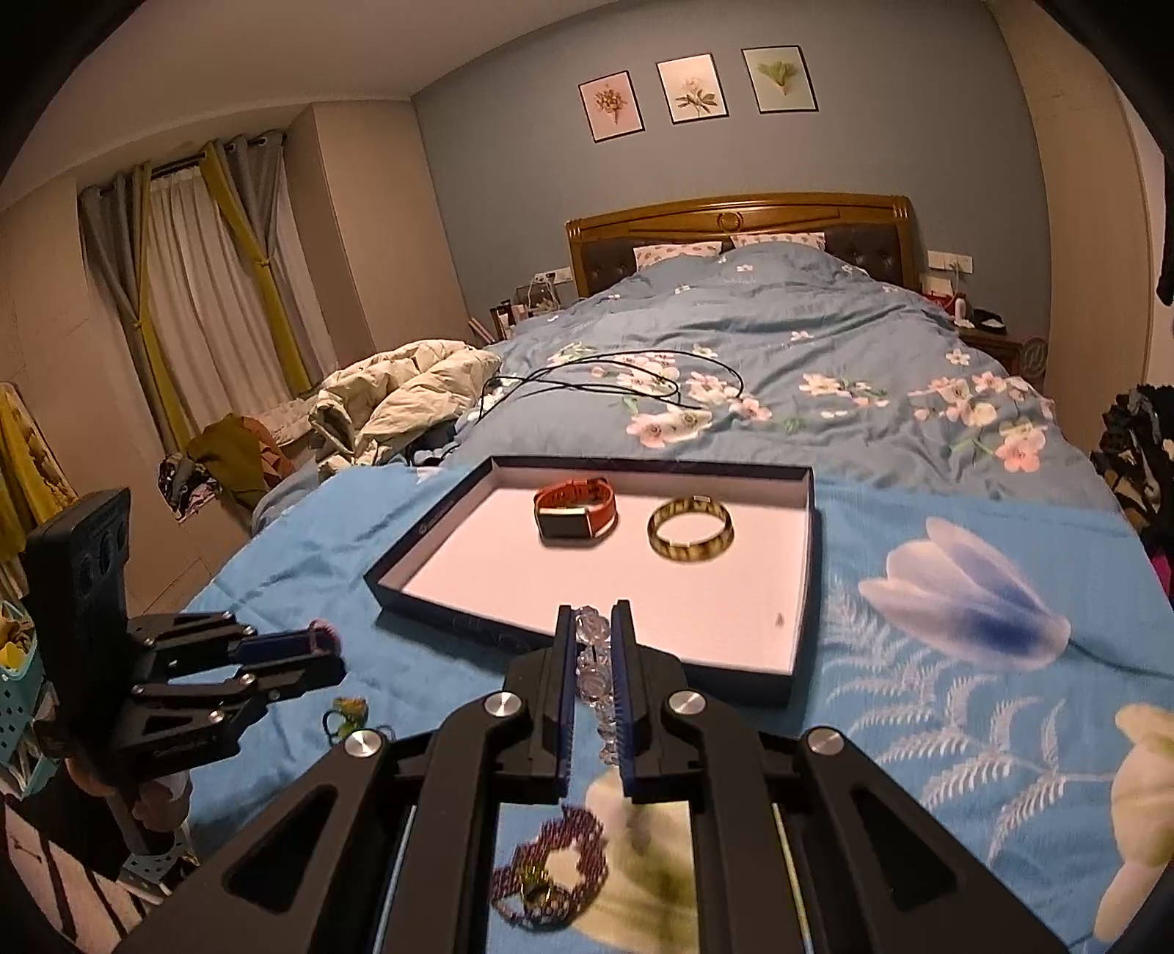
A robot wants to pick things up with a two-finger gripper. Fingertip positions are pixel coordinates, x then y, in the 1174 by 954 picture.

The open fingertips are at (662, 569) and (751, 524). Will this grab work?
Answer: No

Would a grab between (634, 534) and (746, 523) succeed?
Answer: Yes

